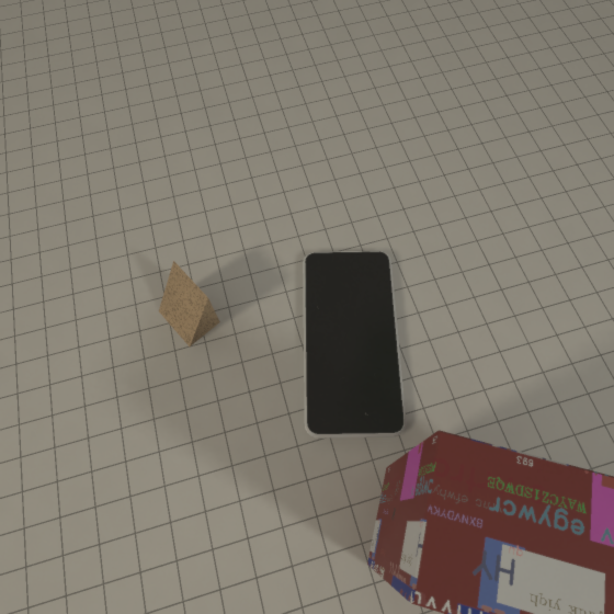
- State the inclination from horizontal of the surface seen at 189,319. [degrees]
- Approximately 57 deg.
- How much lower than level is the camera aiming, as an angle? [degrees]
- Approximately 66 deg.
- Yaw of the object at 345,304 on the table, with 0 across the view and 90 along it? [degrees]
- Approximately 89 deg.
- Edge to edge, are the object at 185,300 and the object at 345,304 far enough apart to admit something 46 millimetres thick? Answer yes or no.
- Yes.
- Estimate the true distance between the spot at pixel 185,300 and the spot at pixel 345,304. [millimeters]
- Approximately 128 millimetres.
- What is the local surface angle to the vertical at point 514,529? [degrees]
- Approximately 90 deg.
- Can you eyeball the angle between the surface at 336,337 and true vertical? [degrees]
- Approximately 90 deg.
